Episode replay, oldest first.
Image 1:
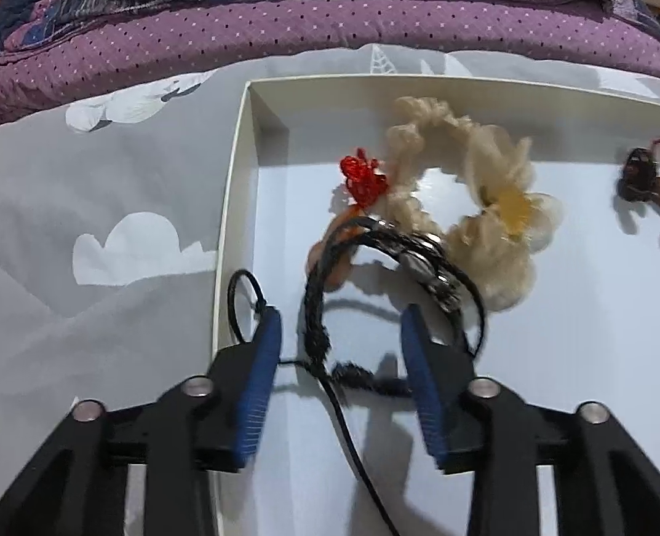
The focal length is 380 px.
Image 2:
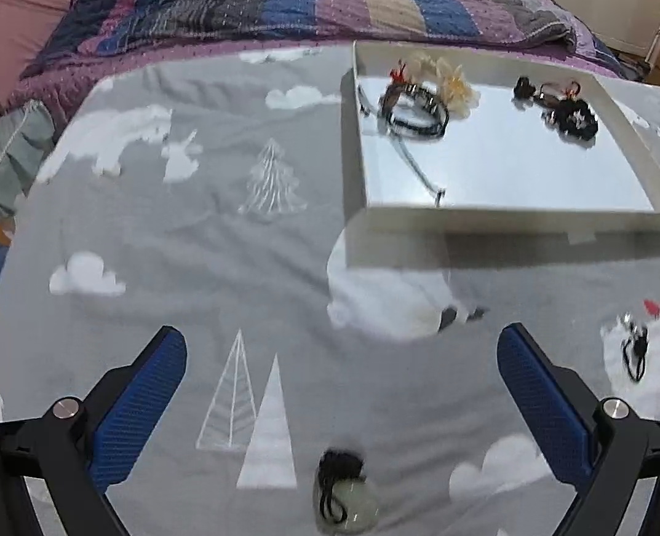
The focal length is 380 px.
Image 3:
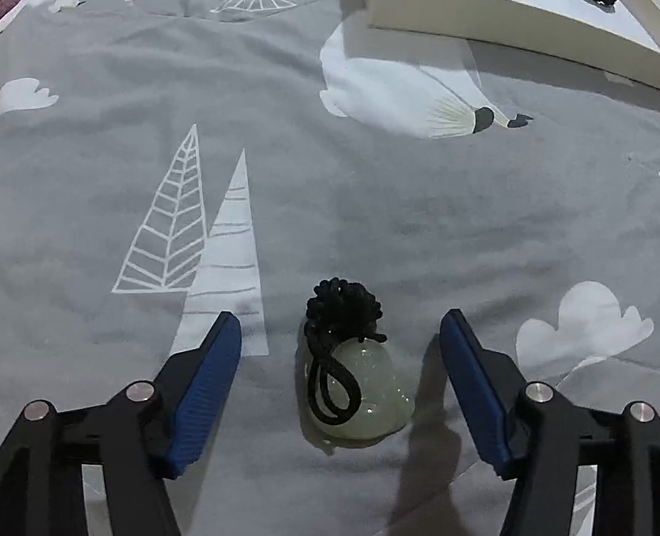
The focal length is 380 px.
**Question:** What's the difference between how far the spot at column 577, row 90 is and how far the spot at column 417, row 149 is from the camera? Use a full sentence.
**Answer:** Relative to the camera, the spot at column 577, row 90 is deeper than the spot at column 417, row 149 by 2.5 centimetres.

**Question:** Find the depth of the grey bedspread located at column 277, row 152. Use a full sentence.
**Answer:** The depth of the grey bedspread located at column 277, row 152 is 15.1 centimetres.

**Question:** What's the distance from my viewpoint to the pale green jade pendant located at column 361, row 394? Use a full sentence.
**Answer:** The distance between the lens and the pale green jade pendant located at column 361, row 394 is 11.4 centimetres.

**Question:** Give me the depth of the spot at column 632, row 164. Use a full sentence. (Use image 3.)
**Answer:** The distance between the camera and the spot at column 632, row 164 comes out to 16.2 centimetres.

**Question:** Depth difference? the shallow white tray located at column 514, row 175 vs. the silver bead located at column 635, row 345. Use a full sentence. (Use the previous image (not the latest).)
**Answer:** The range offset of the shallow white tray located at column 514, row 175 beyond the silver bead located at column 635, row 345 is 8.8 centimetres.

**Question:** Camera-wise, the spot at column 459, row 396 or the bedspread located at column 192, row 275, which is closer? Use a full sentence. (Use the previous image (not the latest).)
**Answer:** Measured from the camera, the closer of the spot at column 459, row 396 and the bedspread located at column 192, row 275 is the spot at column 459, row 396.

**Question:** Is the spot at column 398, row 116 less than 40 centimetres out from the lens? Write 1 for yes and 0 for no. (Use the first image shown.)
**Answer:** 1

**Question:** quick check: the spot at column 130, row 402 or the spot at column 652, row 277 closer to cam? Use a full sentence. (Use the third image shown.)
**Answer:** Weighing the spot at column 130, row 402 against the spot at column 652, row 277 for camera distance, the nearer is the spot at column 130, row 402.

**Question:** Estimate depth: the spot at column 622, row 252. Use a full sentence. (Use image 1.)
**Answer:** Relative to the camera, the spot at column 622, row 252 sits at a depth of 15.0 centimetres.

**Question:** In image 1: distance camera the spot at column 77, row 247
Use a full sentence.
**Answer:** The z-distance from the camera to the spot at column 77, row 247 is 15.7 centimetres.

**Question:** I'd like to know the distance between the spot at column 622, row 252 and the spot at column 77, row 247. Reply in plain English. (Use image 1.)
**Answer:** Straight-line distance, the spot at column 622, row 252 to the spot at column 77, row 247: 27.0 centimetres.

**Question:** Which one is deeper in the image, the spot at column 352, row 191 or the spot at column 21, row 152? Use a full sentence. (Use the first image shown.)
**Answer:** Depth comparison of the spot at column 21, row 152 and the spot at column 352, row 191: the farther is the spot at column 21, row 152.

